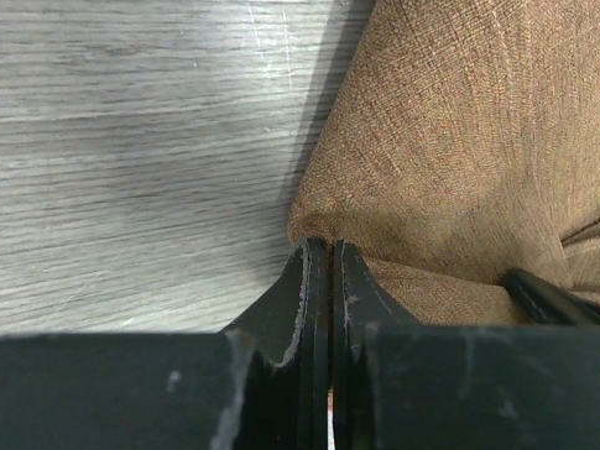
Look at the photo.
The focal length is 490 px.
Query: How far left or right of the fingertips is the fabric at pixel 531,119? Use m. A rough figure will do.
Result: Right 0.07 metres
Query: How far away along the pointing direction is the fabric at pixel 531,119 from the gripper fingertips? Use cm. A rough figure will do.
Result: 5 centimetres
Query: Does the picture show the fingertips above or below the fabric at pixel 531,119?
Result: Below
